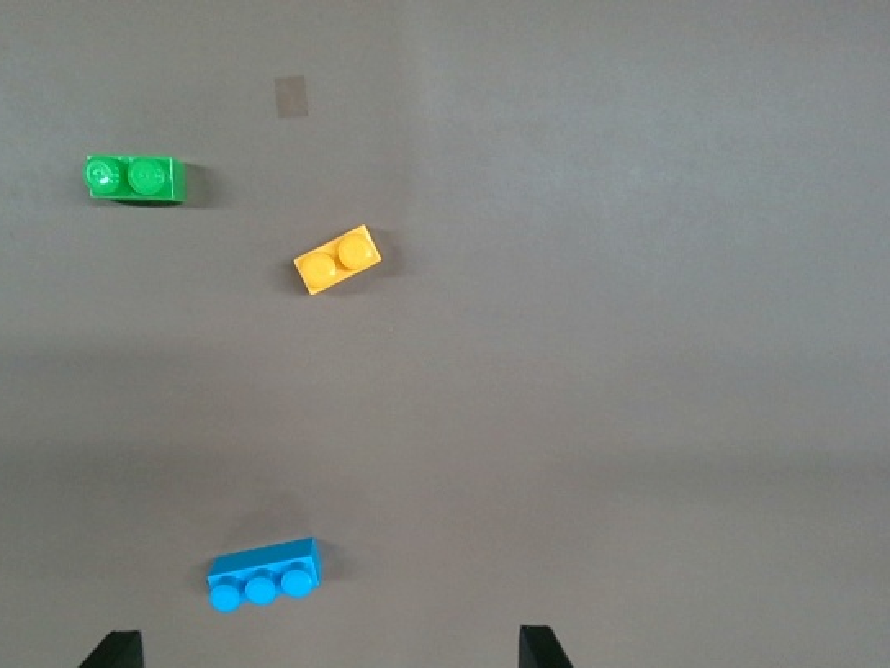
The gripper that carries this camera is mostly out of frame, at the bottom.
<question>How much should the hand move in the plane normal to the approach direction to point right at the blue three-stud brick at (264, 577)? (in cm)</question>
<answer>Left 8.5 cm and down 12.3 cm.</answer>
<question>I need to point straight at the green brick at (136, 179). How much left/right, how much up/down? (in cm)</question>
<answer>Left 16.4 cm and up 19.6 cm.</answer>
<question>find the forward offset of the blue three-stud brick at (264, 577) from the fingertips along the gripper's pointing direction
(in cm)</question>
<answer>37.1 cm.</answer>
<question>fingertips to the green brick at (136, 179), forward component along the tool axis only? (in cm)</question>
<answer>31.3 cm.</answer>
